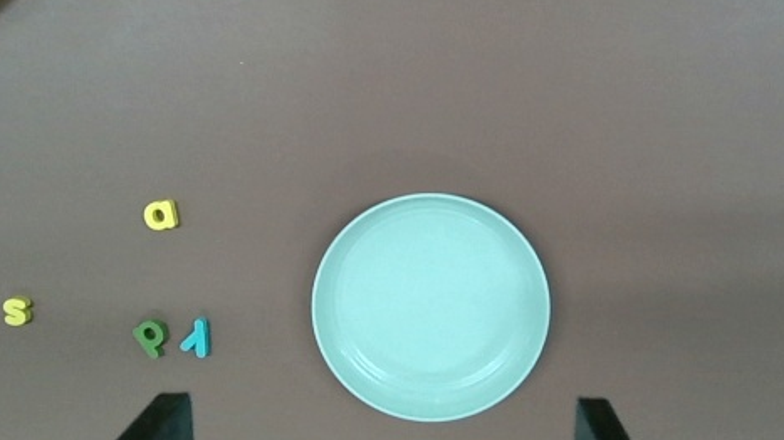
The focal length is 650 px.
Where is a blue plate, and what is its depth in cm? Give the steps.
Pixel: (430, 291)
Endpoints: (313, 307), (549, 307)
Apparent size = 549 - 313 = 236 px
Physical size ~ 19.8 cm
Distance from the camera = focal length * physical size / apparent size = 650 * 19.8 / 236 = 54.5 cm
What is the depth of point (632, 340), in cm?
56.5
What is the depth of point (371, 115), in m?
0.542
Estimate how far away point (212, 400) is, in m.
0.585
